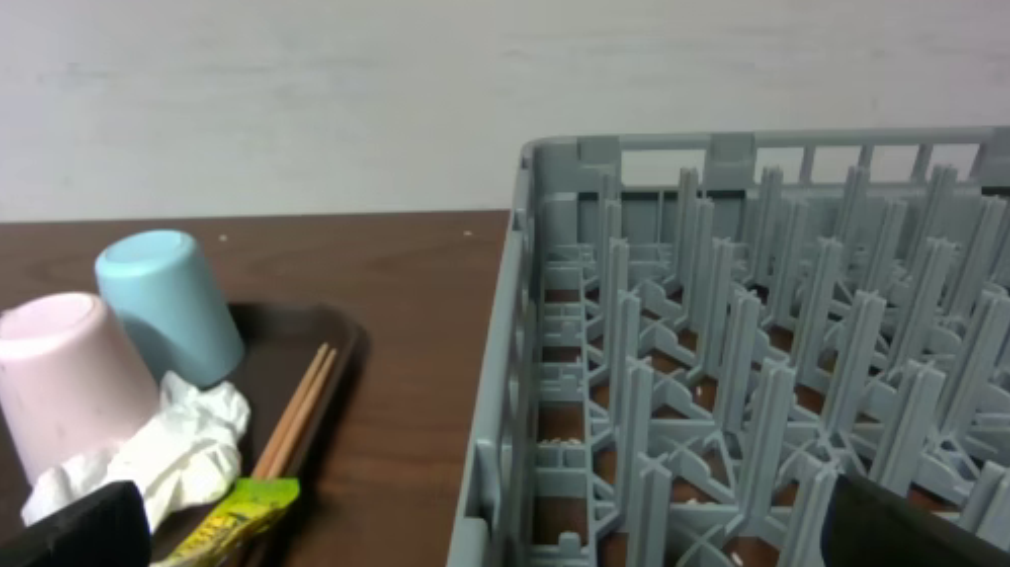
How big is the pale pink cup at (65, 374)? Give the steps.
True span: about 8.0 cm
Edges: (32, 302), (98, 445)
Apparent span = sqrt((98 - 32)^2 + (445 - 302)^2) = 157 px
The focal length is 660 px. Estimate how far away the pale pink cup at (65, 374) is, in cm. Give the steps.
Distance from the camera = focal length * true span / apparent span = 660 * 8.0 / 157 = 33.6 cm
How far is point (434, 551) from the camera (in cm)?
29.1
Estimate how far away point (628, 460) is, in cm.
26.9
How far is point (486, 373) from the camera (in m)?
0.238
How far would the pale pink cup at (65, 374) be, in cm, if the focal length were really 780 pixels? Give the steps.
Distance from the camera = focal length * true span / apparent span = 780 * 8.0 / 157 = 39.7 cm
